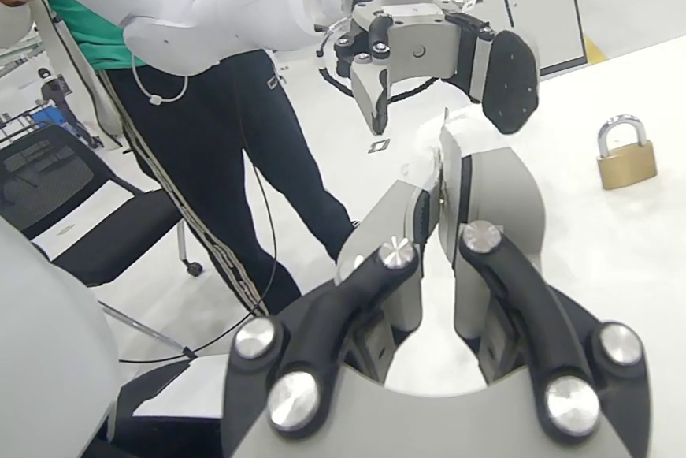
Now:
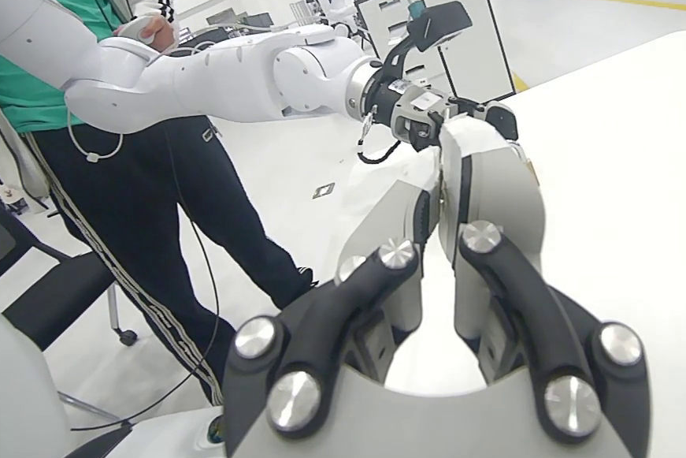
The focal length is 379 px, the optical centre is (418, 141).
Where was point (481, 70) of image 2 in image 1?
[550, 30]
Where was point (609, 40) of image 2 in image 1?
out of view
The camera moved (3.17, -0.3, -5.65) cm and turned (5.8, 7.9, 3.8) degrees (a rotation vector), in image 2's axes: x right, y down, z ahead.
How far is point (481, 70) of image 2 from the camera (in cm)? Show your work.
Match in image 1: (550, 30)
Lens distortion: small
Without the rotation = (550, 30) rotated by (-5.8, -7.9, -3.8) degrees = (485, 67)
Disparity in x = 485 - 481 = 4 px, too small to triangulate
Depth ~ 214.6 cm
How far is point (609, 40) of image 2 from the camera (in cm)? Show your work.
Match in image 1: out of view, so can't triangulate
Depth ~ 276.2 cm
